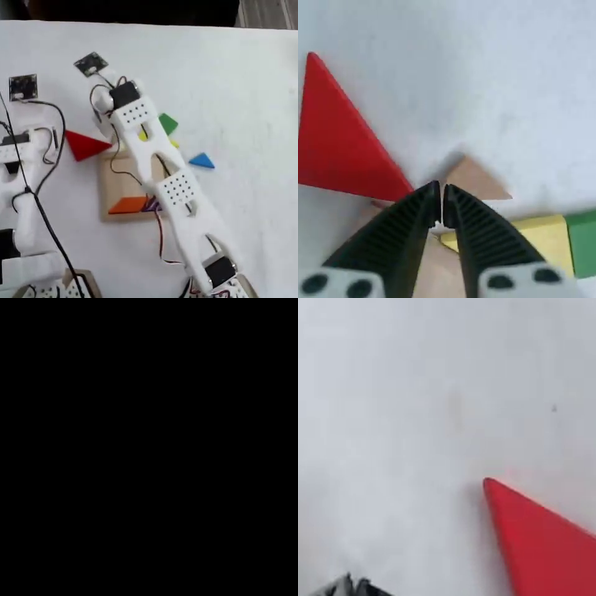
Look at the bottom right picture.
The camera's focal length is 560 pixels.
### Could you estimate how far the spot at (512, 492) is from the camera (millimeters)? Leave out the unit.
146

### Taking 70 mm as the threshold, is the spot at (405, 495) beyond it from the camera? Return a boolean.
true

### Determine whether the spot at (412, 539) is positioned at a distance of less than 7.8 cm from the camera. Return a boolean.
false

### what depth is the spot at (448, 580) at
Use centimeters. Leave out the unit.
14.8

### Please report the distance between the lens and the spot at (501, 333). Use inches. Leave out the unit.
6.4

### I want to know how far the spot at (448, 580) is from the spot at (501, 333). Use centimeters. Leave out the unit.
7.0

